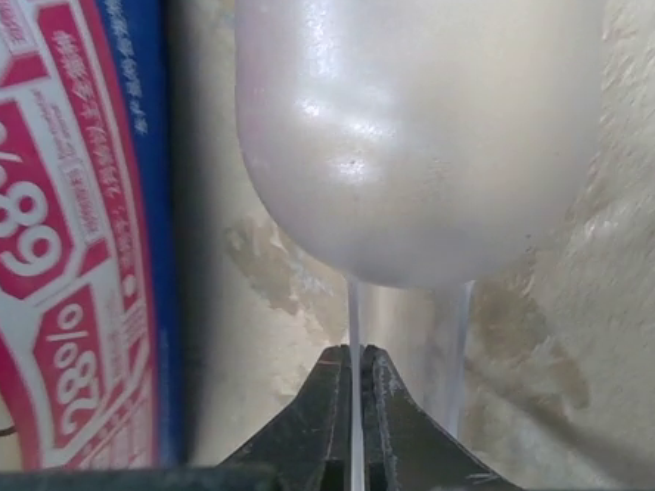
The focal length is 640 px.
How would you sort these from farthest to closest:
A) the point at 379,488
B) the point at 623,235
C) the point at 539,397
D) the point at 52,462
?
the point at 52,462, the point at 539,397, the point at 623,235, the point at 379,488

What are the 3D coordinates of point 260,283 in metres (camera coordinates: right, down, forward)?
(-0.021, 0.012, 0.206)

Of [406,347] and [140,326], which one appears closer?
[406,347]

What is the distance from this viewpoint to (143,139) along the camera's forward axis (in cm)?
18.6

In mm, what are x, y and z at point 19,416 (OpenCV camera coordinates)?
(-70, 39, 148)

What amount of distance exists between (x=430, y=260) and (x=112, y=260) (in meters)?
0.090

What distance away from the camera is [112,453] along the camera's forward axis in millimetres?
189

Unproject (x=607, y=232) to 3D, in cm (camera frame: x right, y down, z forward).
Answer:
(5.3, -0.3, 11.8)

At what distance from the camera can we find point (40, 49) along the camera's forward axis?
0.504 feet

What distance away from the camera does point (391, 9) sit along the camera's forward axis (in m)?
0.115

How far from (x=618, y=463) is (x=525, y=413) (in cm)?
2.2

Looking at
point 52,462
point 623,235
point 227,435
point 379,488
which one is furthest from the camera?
point 227,435

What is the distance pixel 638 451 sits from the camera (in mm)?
124

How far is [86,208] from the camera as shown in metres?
0.164

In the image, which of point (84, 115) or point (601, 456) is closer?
point (601, 456)

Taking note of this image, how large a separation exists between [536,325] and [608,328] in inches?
0.64

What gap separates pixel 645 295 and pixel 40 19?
0.475 feet

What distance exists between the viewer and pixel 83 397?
0.171 metres

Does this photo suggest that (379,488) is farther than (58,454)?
No

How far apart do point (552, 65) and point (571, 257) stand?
0.122 ft

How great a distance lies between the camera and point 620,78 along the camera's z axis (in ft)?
0.362

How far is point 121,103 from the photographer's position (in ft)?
0.572

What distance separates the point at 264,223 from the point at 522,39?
0.104 metres
